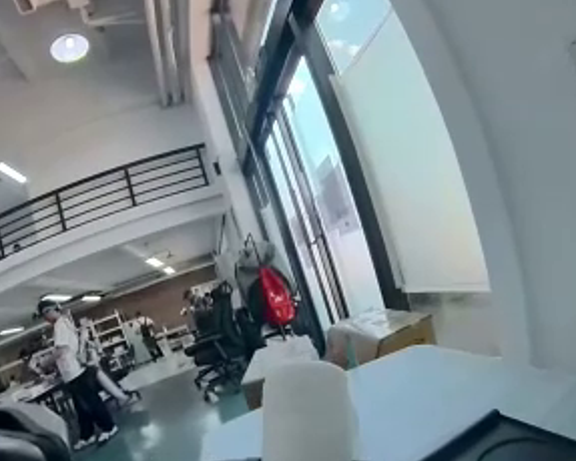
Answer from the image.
Check the photo: how much farther is the spot at pixel column 63, row 101 than the spot at pixel column 520, row 97 in m? 3.90 metres
Camera-to-spot at pixel column 151, row 365 range in m? 4.32 metres
Is the spot at pixel column 75, row 163 nearer the camera than the spot at pixel column 197, row 319 is? Yes or no? no
Distance, the spot at pixel column 63, row 101 to the spot at pixel column 296, row 63 in m? 4.37 metres
Which of the spot at pixel column 296, row 63 and the spot at pixel column 344, row 139 is the camera farther from? the spot at pixel column 296, row 63
Quick check: how far is the spot at pixel column 75, row 163 from the spot at pixel column 344, row 139 in m? 4.49 metres
Any idea how far the spot at pixel column 151, row 365 is from the spot at pixel column 520, row 97 in m? 5.21 metres
